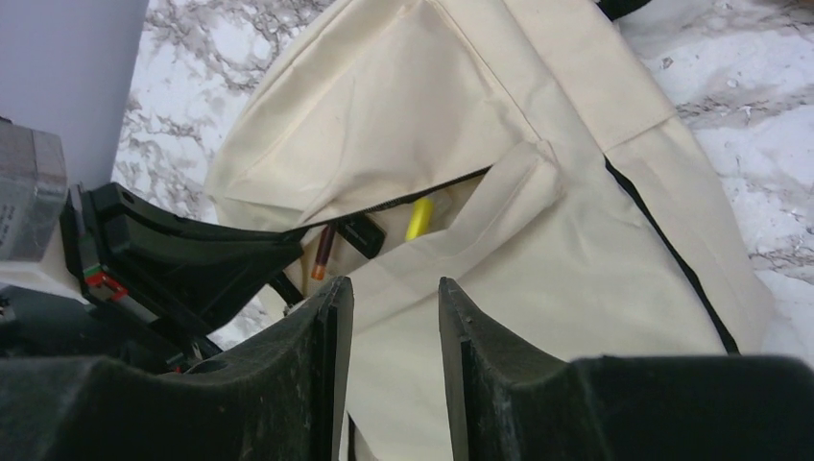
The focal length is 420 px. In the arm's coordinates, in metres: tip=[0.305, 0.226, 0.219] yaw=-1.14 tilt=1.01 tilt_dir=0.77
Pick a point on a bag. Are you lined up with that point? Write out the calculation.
Bag: pixel (490, 101)
Going straight down, the gripper lands at: (500, 271)
Offset right in the image ≈ -0.003 m
Offset up in the image ≈ 0.108 m
Image right, in the arm's axes = (cos(yaw), sin(yaw)) = (cos(-1.14), sin(-1.14)) = (0.418, -0.909)
Image up, in the arm's axes = (-sin(yaw), cos(yaw)) = (0.909, 0.418)
Move = offset right · image right + offset up · image up = -0.003 · (0.418, -0.909) + 0.108 · (0.909, 0.418) = (0.097, 0.048) m
New position = tip + move = (0.305, 0.226) + (0.097, 0.048) = (0.402, 0.274) m
Length of the move = √(0.097² + 0.048²) = 0.108 m
Lined up (within 0.02 m)? 0.108 ≥ 0.02, so no
